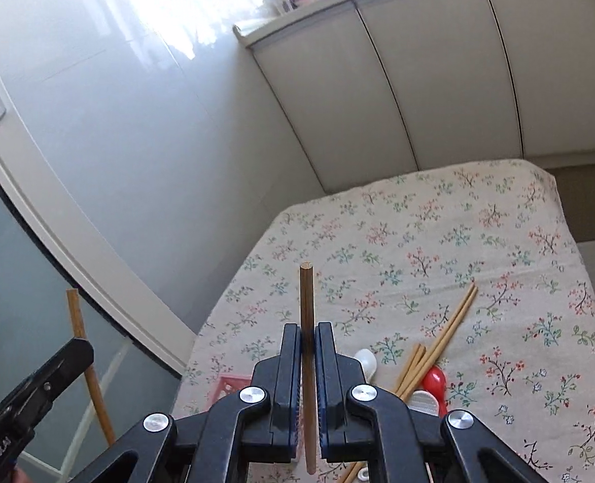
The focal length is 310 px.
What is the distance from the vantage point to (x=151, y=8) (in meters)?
0.594

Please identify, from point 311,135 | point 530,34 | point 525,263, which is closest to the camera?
point 525,263

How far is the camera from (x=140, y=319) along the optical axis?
432 millimetres

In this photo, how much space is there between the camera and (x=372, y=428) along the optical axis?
2.64 inches

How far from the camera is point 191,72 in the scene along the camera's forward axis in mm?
725

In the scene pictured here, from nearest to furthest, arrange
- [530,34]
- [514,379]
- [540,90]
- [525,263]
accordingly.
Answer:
[514,379]
[525,263]
[530,34]
[540,90]

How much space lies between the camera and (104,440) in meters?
0.330

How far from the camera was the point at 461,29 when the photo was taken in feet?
2.154

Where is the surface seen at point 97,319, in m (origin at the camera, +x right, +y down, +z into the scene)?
(-0.301, 0.113, 0.387)

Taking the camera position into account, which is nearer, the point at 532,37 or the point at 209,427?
the point at 209,427

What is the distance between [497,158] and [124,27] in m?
1.188

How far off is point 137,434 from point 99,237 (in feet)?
1.382

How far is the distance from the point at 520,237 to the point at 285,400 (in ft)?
1.477

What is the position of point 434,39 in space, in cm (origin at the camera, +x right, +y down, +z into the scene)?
(39.8, -60.5, 71.2)

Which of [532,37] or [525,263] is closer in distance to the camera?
[525,263]

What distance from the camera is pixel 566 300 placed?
0.882 feet

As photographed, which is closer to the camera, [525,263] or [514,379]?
[514,379]

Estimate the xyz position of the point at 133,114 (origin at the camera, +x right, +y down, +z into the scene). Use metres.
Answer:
(-0.362, -0.281, 0.577)

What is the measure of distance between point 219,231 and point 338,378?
726 mm

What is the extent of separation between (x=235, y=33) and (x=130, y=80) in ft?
1.622

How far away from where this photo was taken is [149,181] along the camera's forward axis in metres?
0.612

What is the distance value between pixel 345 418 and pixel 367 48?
100.3 cm

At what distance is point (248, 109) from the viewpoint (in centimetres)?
91.5
